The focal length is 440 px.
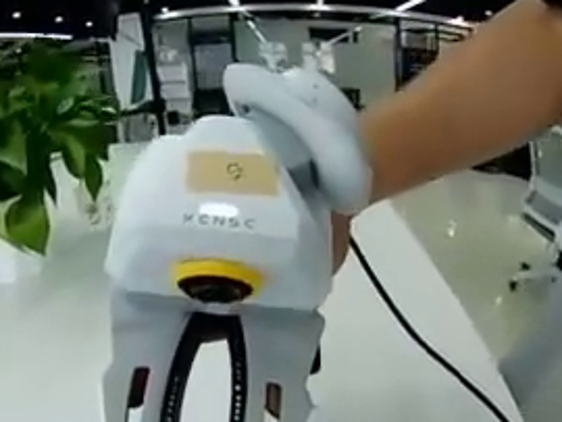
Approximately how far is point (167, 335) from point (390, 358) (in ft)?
0.99

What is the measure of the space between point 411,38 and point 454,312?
6.33 meters

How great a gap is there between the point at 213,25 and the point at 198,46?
379 mm

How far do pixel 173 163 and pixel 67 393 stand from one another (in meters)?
0.32

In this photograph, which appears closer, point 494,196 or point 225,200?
point 225,200

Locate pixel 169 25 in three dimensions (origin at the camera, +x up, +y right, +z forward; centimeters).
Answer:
(274.4, -140.2, 586.4)

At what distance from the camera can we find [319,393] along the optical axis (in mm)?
355

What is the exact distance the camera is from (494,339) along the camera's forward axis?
1.91 m

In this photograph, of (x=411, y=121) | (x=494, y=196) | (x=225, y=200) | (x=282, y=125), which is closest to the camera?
(x=225, y=200)

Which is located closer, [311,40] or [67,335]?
[67,335]

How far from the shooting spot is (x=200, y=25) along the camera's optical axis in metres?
5.91

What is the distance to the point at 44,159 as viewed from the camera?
0.48 m

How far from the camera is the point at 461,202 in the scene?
3.99m

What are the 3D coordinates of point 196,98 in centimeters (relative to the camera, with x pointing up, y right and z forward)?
(166.0, -113.0, 620.8)

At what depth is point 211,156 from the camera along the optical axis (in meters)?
0.12

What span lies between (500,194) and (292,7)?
3.65m

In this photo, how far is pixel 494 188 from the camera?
4624mm

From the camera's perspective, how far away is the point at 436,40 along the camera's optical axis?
5897 mm

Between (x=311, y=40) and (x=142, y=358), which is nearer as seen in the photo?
(x=142, y=358)

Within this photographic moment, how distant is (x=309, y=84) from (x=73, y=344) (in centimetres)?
39.4

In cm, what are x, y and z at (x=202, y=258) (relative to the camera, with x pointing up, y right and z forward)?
(-1.3, -2.1, 11.8)

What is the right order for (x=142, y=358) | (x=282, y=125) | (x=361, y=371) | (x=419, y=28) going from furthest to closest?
1. (x=419, y=28)
2. (x=361, y=371)
3. (x=142, y=358)
4. (x=282, y=125)

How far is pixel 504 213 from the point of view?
382.8 centimetres
